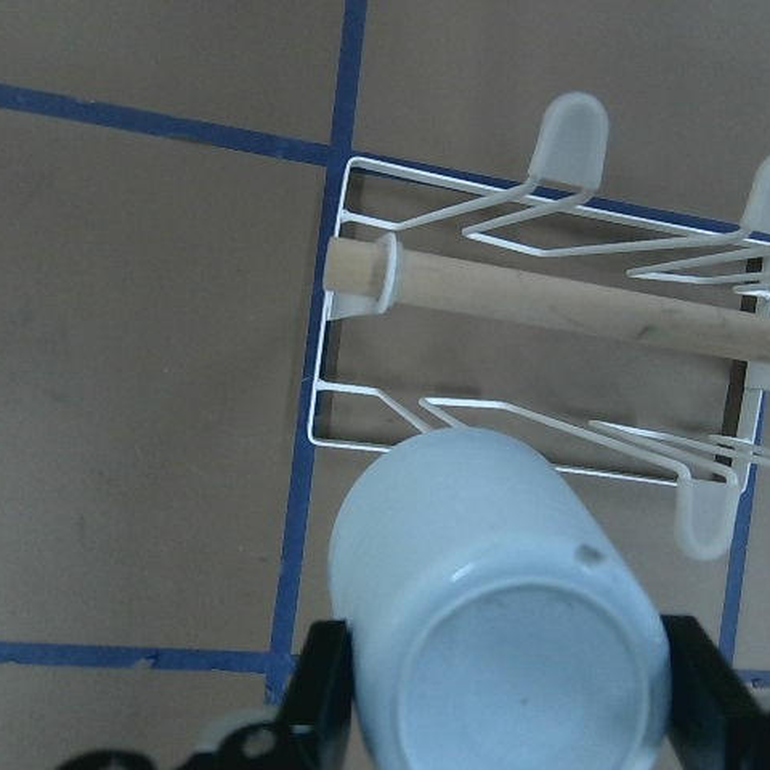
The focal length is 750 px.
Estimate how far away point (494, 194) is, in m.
0.354
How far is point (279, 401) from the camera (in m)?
0.345
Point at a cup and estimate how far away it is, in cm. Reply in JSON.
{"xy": [512, 642], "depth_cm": 13.5}
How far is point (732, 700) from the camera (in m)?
0.118
